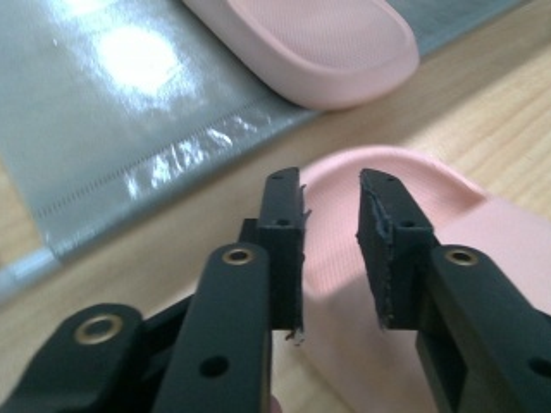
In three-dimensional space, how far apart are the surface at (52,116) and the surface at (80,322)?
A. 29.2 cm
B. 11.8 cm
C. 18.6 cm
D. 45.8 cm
C
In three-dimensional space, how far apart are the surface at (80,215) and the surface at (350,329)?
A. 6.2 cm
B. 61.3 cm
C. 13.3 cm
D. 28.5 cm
C
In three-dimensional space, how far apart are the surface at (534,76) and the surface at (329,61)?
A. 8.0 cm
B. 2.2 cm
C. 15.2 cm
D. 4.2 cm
C
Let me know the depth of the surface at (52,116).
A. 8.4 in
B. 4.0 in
A
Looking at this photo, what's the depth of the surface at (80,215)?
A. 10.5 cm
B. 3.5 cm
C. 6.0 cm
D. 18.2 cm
D
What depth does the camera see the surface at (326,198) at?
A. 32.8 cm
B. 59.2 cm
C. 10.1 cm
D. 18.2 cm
D
